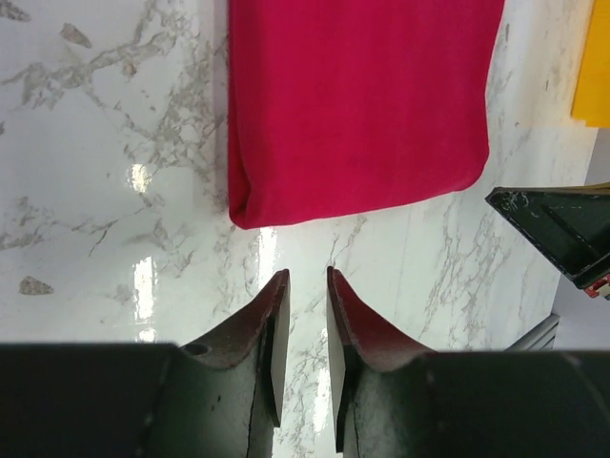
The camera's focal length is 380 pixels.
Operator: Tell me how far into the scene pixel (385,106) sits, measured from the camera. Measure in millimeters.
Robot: 220 millimeters
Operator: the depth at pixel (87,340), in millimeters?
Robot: 152 millimeters
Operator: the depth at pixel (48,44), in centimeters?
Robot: 12.2 centimeters
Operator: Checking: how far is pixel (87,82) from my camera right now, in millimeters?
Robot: 131 millimeters
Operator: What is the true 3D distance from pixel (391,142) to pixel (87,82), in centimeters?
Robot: 16.4 centimeters
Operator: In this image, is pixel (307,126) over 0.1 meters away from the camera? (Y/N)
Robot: Y
